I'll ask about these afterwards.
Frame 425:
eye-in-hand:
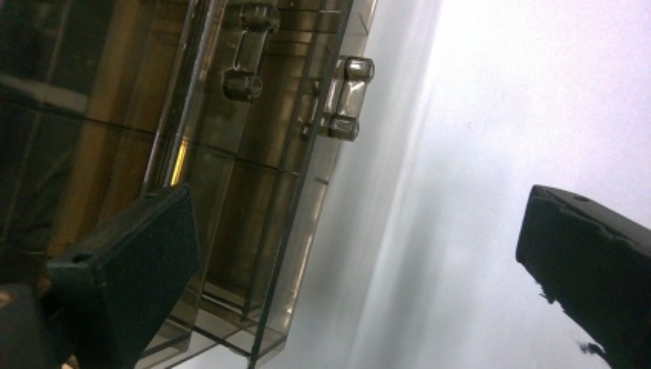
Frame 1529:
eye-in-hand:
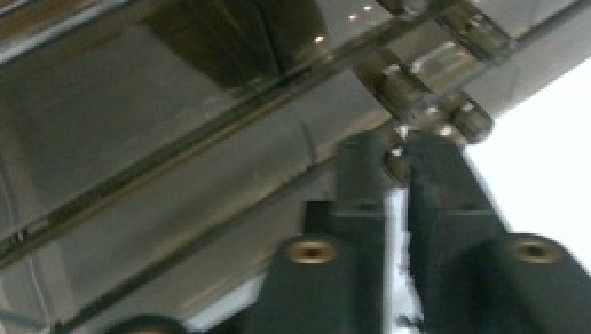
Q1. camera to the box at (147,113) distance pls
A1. 9 centimetres

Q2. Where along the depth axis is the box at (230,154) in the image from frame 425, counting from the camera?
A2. 13 centimetres

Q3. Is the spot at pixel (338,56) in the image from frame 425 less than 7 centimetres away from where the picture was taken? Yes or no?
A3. no

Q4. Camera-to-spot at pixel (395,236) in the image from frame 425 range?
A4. 18 centimetres

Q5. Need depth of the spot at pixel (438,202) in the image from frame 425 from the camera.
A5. 17 centimetres

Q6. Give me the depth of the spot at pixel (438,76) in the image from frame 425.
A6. 18 centimetres

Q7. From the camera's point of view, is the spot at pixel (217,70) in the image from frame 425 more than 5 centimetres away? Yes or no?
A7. yes

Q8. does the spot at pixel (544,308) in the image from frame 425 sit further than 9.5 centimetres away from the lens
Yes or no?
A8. yes

